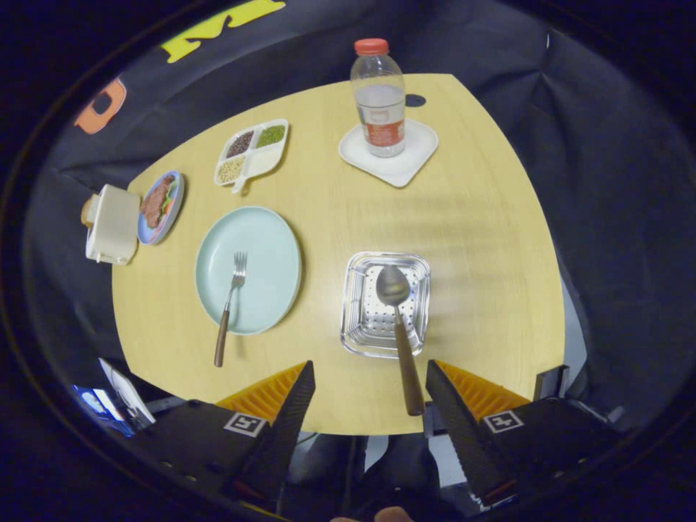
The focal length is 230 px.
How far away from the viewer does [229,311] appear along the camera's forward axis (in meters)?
0.302

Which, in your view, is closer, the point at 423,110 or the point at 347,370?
the point at 347,370

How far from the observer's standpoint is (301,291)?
12.10 inches

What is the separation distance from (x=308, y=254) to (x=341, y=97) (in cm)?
40.8

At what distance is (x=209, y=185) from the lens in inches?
16.03

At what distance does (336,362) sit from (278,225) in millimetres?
229

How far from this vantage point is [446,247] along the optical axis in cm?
27.4

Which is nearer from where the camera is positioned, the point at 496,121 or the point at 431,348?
the point at 431,348

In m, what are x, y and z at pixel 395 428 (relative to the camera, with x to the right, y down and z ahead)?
(0.056, 0.268, 0.238)

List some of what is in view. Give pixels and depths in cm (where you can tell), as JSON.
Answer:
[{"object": "square wire cutlery holder", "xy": [356, 338]}, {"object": "white square coaster", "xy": [406, 166], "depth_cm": 30.6}, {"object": "fork", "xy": [228, 304], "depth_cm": 30.7}, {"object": "spoon", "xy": [394, 288], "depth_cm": 25.1}, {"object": "plastic bottle", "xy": [379, 101], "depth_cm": 19.4}, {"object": "white toaster", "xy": [111, 222]}]

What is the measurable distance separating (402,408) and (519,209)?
360mm

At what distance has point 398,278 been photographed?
0.256 metres

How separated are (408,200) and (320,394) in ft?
1.087

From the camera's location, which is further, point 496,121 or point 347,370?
point 496,121

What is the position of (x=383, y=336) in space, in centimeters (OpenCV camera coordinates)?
(4.1, 10.3, 26.4)

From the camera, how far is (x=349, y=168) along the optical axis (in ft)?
1.098

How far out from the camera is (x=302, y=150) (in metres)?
0.366

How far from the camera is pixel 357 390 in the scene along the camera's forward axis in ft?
0.862
